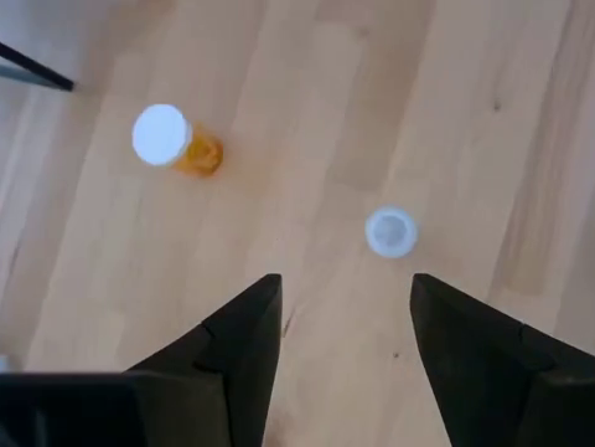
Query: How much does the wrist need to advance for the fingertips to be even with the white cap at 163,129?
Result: 202mm
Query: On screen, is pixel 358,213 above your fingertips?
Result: yes
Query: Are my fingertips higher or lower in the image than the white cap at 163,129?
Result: lower
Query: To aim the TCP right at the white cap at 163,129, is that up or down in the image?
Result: up
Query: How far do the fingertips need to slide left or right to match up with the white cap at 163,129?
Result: 117mm to the left
